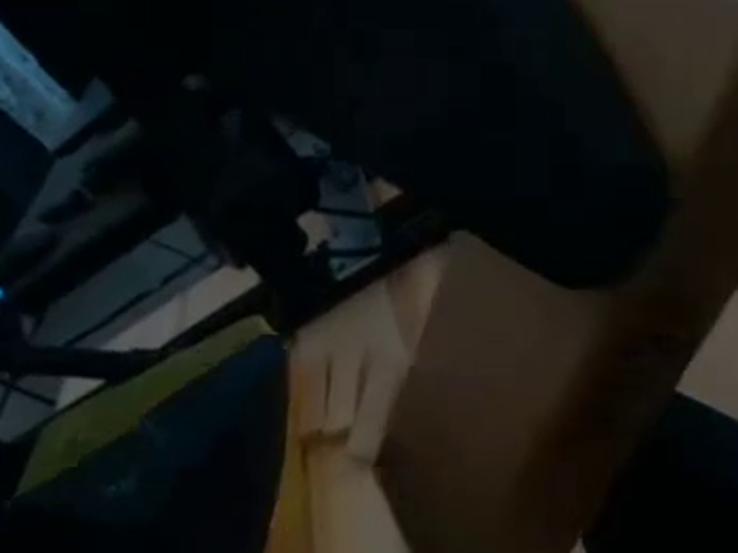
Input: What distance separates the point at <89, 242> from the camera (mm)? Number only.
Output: 959
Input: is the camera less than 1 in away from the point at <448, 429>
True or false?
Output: false
